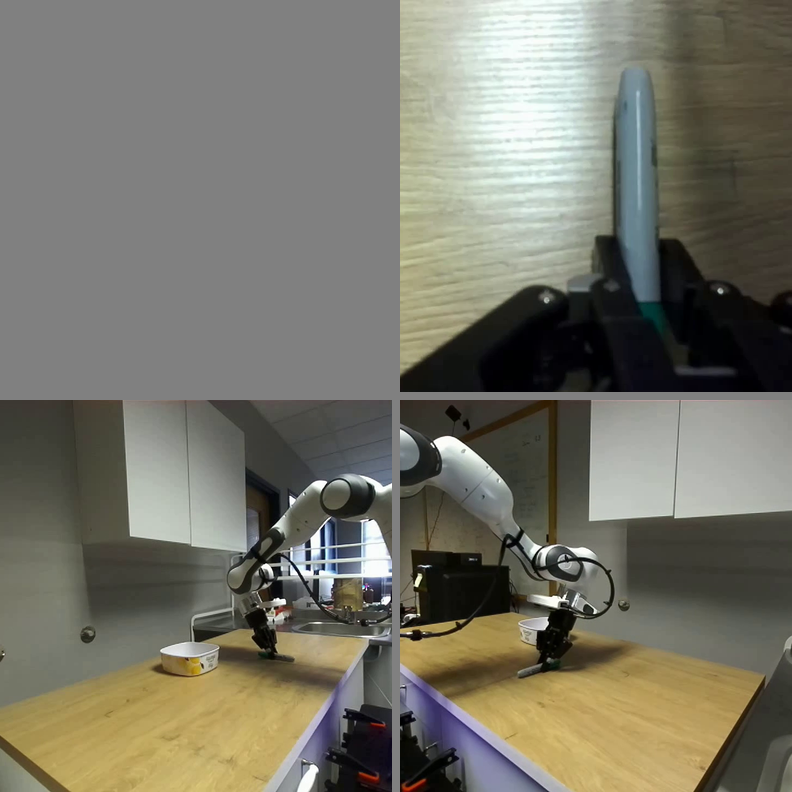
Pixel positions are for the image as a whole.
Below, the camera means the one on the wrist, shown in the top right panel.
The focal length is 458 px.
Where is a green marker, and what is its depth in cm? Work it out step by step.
Location: (636, 168)
Edges: (614, 186), (657, 185)
Size in the image = √((657 − 614)² + (186 − 185)²) = 43 px
Real size ≈ 1.5 cm
Depth = focal length × real size / size in the image = 458 × 1.5 / 43 = 16.0 cm
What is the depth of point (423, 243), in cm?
17.3
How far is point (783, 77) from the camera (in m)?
0.188
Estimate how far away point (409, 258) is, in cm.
17.2
